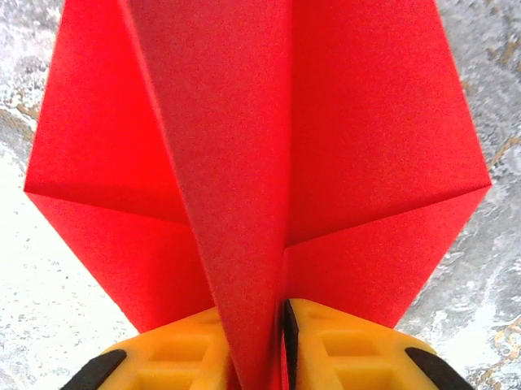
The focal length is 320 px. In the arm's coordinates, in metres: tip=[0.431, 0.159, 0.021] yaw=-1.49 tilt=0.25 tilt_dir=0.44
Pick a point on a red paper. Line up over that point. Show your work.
Red paper: pixel (241, 156)
Where the gripper would land: (265, 315)
Error right in the image ≈ -0.001 m
Error up in the image ≈ 0.049 m
Image right, in the arm's axes = (cos(yaw), sin(yaw)) = (cos(-1.49), sin(-1.49)) = (0.081, -0.997)
Image up, in the arm's axes = (-sin(yaw), cos(yaw)) = (0.997, 0.081)
Move = error right × image right + error up × image up = -0.001 × (0.081, -0.997) + 0.049 × (0.997, 0.081) = (0.049, 0.005) m
New position = tip + move = (0.431, 0.159) + (0.049, 0.005) = (0.480, 0.164) m
Length of the move = √(0.049² + 0.005²) = 0.049 m
Lined up to begin with (within 0.02 m)? 0.049 ≥ 0.02, so no
